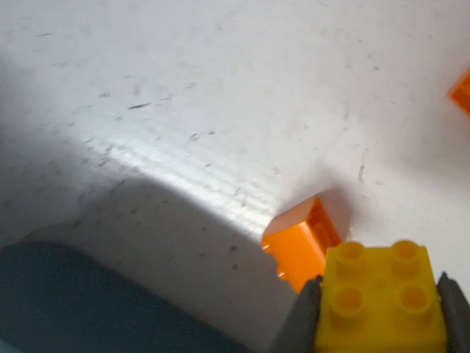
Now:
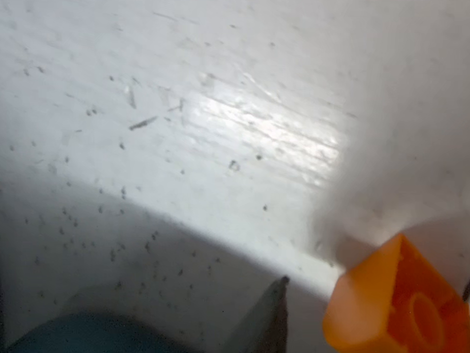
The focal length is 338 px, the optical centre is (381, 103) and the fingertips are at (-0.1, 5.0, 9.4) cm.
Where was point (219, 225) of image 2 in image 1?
[173, 176]
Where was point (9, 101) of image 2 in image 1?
[40, 82]
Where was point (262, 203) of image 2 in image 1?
[206, 162]
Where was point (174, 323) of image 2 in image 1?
[114, 254]
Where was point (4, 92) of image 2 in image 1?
[39, 75]
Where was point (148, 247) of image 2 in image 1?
[113, 191]
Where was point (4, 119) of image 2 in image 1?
[30, 92]
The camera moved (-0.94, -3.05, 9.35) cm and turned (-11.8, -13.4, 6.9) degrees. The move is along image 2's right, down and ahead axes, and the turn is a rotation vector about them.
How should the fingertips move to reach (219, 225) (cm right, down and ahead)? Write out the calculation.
Same point in image 1: (173, 176)
Lens distortion: small
With the camera's turn undone = (173, 176) rotated by (11.8, 13.4, -6.9) degrees = (278, 118)
Parallax in y = 118 - 225 = -107 px
Pixels from centre = 118 - 103 = 15 px
Depth = (focal length · move down - pixels from centre · move ahead) / parallax = (338 · (-3.05) - 15 · 9.35) / (-107) = (-1030.9 - 140.25) / (-107) = -1171.15 / (-107) = 10.9 cm
Right of the camera ≈ -5.2 cm
Down from the camera ≈ 3.7 cm
From the fingertips = (right, down, depth) - fingertips = (-5.2, 3.7, 10.9) - (-0.1, 5.0, 9.4) = (-5.1, -1.3, 1.5) cm
Between the fingers? no
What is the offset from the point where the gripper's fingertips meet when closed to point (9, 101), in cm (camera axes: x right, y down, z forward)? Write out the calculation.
Same point in image 1: (40, 82)
Lens distortion: small
With the camera's turn undone = (40, 82) rotated by (11.8, 13.4, -6.9) degrees = (162, 51)
Parallax in x = 162 - 9 = 153 px
Pixels from centre = 162 - 381 = -219 px
Depth = (focal length · move right - pixels from centre · move ahead) / parallax = (338 · (-0.94) - (-219) · 9.35) / 153 = (-317.72 - (-2047.65)) / 153 = 1729.93 / 153 = 11.3 cm
Right of the camera = (x - centre x) · depth / focal length = (9 - 381) · 11.3 / 338 = -12.4 cm
Down from the camera = (y - centre y) · depth / focal length = (101 - 103) · 11.3 / 338 = -0.1 cm
From the fingertips = (right, down, depth) - fingertips = (-12.4, -0.1, 11.3) - (-0.1, 5.0, 9.4) = (-12.3, -5.1, 1.9) cm
Between the fingers? no
